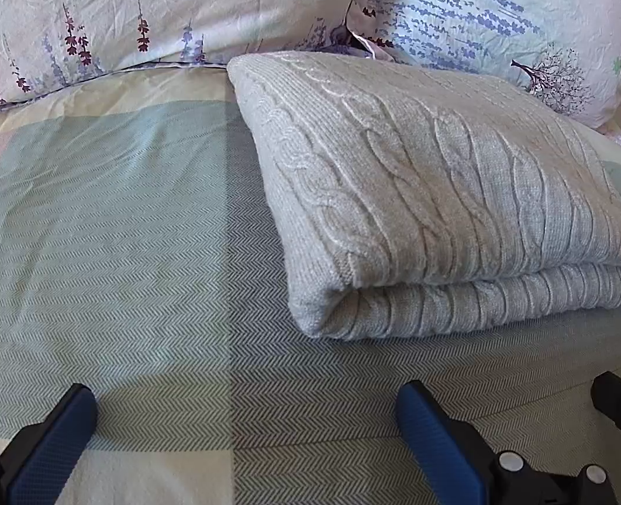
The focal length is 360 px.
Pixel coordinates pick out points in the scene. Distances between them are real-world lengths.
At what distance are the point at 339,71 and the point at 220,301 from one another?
117 mm

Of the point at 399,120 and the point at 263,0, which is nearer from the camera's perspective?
the point at 399,120

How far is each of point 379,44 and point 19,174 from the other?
340 millimetres

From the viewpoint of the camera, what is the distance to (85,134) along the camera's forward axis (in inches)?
7.88

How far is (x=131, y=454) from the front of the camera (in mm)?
85

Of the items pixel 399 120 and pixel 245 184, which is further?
pixel 245 184

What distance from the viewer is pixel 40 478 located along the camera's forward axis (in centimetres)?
5.4

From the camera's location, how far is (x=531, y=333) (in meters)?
0.144

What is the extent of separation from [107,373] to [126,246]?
0.059m

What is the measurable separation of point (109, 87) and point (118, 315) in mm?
220

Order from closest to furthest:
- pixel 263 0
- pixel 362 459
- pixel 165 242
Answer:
pixel 362 459
pixel 165 242
pixel 263 0

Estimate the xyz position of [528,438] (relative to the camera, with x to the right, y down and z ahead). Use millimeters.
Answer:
(90, 68, 109)

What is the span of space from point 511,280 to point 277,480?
0.392 feet

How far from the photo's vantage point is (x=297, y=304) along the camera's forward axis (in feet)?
0.362

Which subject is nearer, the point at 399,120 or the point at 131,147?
the point at 399,120

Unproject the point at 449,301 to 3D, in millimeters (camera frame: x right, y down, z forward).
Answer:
(53, 17, 129)

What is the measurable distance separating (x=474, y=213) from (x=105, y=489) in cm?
14.9

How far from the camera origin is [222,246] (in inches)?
5.76

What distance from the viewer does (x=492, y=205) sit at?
12.1 centimetres

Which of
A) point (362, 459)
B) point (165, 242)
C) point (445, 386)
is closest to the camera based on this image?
point (362, 459)

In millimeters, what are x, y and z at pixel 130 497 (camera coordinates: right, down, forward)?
(-49, 70, 76)

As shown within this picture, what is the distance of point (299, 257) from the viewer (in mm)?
108

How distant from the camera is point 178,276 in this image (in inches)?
5.27
